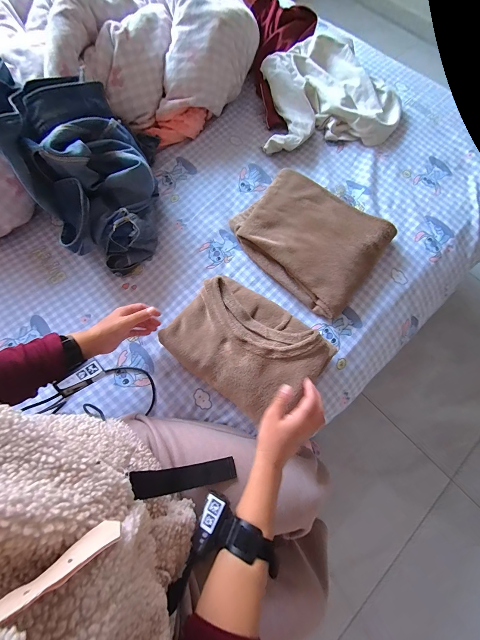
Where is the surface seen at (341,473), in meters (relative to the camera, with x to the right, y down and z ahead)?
(0.429, 0.646, 1.132)

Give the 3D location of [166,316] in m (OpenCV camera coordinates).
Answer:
(-0.176, -0.009, 0.640)

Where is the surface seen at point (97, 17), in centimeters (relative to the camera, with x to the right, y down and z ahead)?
(-35.5, -75.6, 67.2)

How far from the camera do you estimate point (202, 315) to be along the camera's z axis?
1.826ft

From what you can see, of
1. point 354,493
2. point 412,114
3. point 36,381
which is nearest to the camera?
point 36,381

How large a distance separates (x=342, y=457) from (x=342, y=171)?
110.6 cm

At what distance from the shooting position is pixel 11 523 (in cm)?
16.6

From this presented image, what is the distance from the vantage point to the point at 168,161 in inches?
30.89

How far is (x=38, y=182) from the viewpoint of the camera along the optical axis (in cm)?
56.7

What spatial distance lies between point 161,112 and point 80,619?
3.162 feet

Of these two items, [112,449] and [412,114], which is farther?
[412,114]

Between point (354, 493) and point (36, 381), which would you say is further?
point (354, 493)

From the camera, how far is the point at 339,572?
1.001 metres

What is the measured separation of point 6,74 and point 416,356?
5.365 feet

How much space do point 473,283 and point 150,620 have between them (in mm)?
1880

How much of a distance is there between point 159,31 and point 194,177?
36.3cm

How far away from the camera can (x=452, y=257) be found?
0.710m

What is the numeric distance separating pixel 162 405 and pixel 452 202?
925 millimetres

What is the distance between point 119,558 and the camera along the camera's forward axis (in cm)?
19.4

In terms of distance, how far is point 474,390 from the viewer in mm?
1169

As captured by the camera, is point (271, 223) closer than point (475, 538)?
Yes

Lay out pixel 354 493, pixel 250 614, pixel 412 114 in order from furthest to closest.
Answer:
1. pixel 354 493
2. pixel 412 114
3. pixel 250 614

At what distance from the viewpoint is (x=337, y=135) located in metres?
0.801
